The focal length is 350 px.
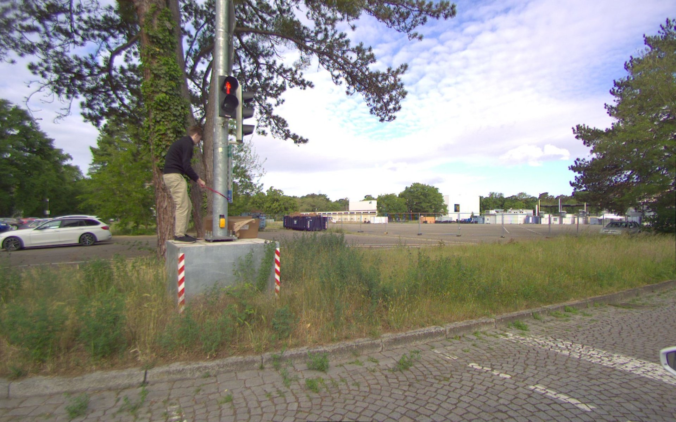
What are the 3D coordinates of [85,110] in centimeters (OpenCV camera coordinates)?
(-904, -350, 1226)

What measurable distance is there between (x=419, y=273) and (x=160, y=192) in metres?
5.77

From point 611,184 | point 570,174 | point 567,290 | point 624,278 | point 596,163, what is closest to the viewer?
point 567,290

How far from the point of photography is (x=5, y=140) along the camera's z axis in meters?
73.8

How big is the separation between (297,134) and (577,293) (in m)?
11.4

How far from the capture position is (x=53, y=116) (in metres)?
11.2

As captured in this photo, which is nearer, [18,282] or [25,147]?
[18,282]

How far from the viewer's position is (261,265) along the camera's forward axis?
192 inches

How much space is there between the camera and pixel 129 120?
43.4ft

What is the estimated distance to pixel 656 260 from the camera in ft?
32.6

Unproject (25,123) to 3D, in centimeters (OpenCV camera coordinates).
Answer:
(-6953, -1904, 7659)

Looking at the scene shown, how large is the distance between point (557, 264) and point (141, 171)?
26.2 metres

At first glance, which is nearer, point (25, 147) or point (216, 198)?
point (216, 198)

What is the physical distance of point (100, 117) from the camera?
1302 cm

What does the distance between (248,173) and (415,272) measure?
26.4 meters

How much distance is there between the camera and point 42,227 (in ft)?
55.0

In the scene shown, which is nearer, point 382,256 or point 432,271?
point 432,271

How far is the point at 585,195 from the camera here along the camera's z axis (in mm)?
31700

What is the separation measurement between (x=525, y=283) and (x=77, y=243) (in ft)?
66.4

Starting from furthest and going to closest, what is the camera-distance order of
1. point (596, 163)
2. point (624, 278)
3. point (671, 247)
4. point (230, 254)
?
point (596, 163), point (671, 247), point (624, 278), point (230, 254)

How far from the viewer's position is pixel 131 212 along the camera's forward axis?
2697 cm

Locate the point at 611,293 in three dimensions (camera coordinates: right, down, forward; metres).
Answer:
(5.76, 1.64, 7.37)

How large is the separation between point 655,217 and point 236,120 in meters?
30.7
